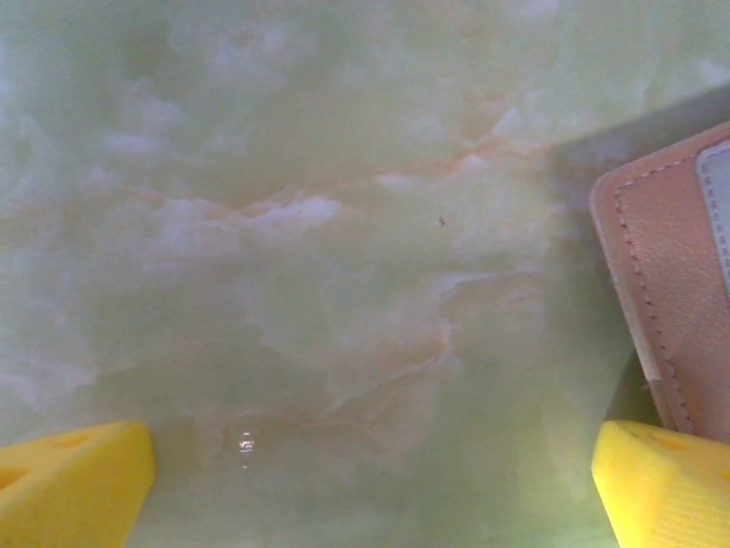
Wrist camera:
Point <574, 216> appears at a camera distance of 8.8 cm.
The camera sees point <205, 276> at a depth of 8.9 cm.
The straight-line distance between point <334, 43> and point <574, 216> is 5.7 cm.
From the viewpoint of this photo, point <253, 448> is 9.4 cm away.
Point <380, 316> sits 9.0 cm from the camera.
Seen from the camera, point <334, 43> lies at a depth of 8.4 cm.
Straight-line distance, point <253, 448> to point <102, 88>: 7.7 cm.
